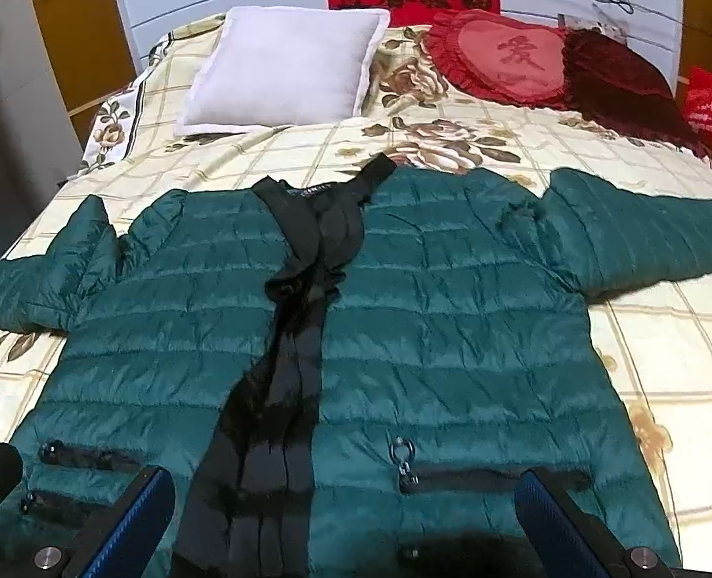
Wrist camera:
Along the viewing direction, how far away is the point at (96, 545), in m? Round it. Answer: 0.06
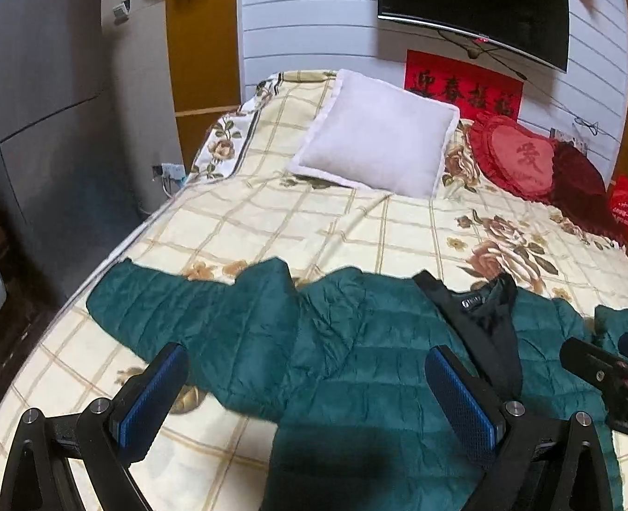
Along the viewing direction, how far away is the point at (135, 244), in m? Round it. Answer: 0.49
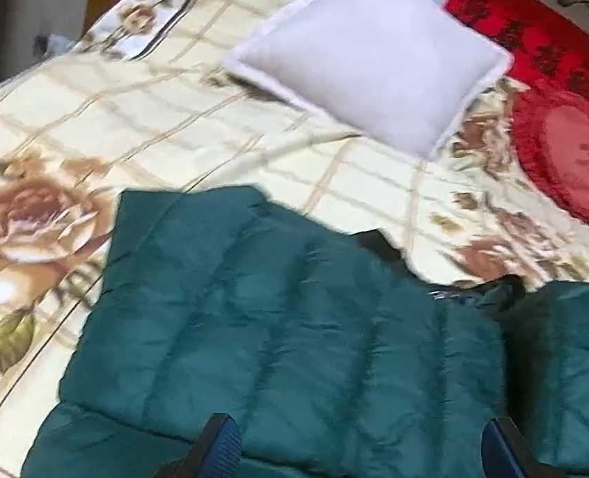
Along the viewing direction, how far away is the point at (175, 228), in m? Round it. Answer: 0.27
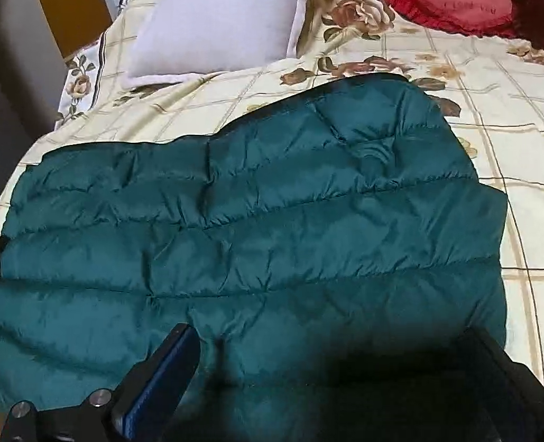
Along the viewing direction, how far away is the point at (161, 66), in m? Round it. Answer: 0.63
